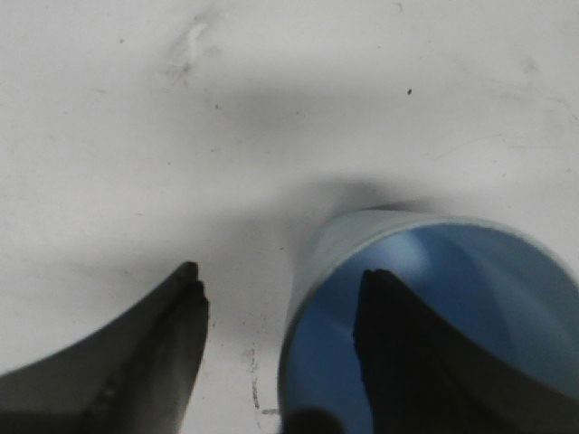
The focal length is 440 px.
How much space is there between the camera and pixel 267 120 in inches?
6.81

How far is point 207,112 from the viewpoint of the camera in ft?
0.562

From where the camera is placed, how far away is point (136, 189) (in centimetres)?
17.3

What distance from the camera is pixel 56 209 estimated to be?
0.171 metres

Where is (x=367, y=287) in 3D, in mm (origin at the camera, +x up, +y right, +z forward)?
(-25, 22, 124)

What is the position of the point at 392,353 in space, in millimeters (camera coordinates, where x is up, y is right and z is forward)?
(-37, 24, 104)

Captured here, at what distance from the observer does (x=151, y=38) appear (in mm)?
168

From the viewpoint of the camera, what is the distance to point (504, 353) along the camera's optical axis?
14.2 centimetres

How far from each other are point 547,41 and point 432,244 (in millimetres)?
92

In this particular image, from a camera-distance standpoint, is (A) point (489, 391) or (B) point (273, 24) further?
(B) point (273, 24)

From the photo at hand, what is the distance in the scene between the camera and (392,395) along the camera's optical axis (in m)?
0.103

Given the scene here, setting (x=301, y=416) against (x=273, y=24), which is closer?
(x=301, y=416)

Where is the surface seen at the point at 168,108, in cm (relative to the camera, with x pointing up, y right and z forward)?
(3.4, -4.7, 17.0)

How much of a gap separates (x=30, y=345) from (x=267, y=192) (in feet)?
0.364

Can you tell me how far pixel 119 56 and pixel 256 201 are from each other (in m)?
0.075

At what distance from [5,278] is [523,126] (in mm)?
211

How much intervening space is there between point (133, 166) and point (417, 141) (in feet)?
0.367

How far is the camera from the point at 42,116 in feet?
0.549

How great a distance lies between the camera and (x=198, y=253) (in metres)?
0.177

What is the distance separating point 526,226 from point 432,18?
9.2cm

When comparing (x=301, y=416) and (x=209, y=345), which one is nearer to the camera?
(x=301, y=416)
